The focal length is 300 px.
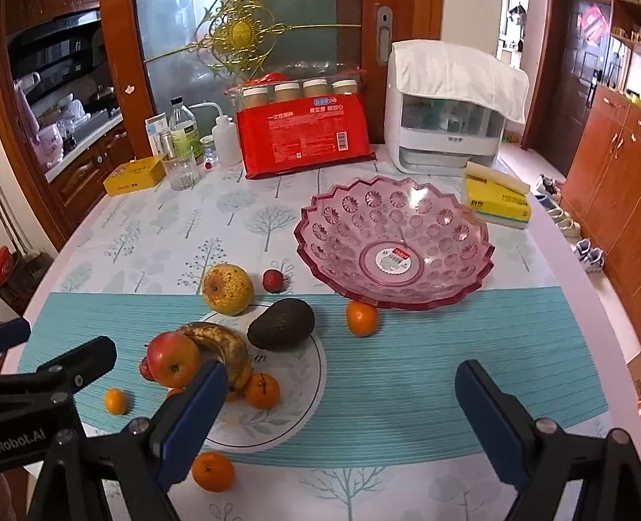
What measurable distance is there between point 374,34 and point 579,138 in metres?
2.605

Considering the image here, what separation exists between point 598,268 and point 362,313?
1927 millimetres

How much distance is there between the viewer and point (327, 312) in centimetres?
39.3

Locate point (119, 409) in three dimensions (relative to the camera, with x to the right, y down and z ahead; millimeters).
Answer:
(-257, 179, 281)

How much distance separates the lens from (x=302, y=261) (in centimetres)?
46.2

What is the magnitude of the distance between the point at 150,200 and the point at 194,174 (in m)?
0.129

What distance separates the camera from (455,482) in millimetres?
224

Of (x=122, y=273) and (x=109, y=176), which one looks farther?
(x=109, y=176)

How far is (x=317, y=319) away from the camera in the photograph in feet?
1.271

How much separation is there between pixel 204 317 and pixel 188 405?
33.9 cm

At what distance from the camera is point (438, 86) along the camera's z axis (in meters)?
0.462

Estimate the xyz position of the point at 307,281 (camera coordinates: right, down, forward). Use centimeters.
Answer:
(-1.9, 3.1, 43.3)

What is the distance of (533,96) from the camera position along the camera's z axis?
219.4cm

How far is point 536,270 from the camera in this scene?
1.374 feet

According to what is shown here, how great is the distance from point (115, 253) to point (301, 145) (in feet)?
1.490

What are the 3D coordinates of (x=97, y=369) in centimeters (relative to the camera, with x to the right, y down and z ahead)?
(-10.9, 5.0, 10.8)

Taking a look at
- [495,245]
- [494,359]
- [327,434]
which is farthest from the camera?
[495,245]

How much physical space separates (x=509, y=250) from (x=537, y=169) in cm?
258.8

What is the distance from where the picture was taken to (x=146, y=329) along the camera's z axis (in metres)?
0.386

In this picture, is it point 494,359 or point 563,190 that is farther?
point 563,190

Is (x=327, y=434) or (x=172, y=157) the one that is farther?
(x=172, y=157)

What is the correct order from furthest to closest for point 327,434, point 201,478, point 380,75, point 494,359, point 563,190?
point 563,190, point 380,75, point 494,359, point 327,434, point 201,478

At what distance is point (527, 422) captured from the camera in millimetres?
64
